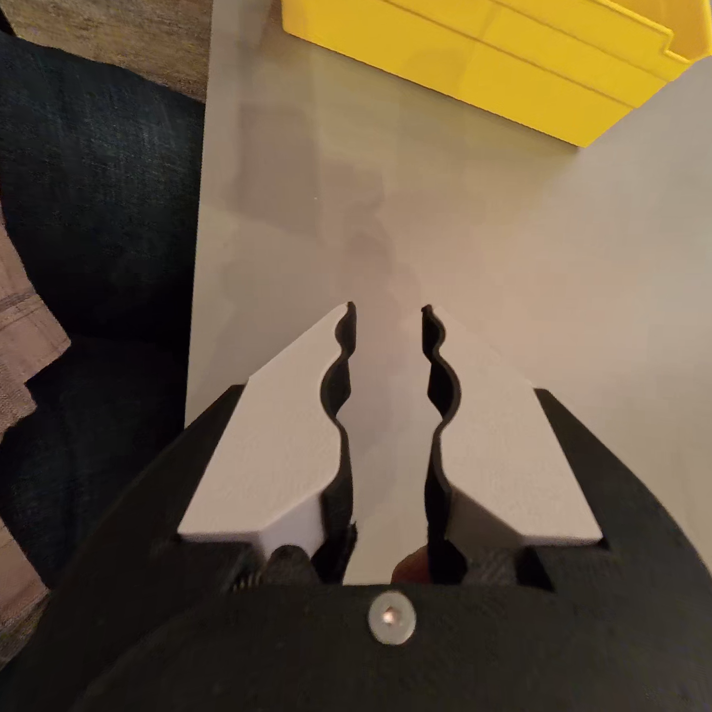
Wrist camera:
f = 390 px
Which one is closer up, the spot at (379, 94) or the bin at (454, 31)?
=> Looks like the bin at (454, 31).
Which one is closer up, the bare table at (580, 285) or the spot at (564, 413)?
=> Looks like the spot at (564, 413).
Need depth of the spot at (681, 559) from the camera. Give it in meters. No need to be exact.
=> Its depth is about 0.06 m.
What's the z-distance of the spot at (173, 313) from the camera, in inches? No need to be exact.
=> Estimated at 12 in.
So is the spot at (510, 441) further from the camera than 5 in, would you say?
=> no
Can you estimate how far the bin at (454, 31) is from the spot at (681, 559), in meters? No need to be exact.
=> Close to 0.32 m.
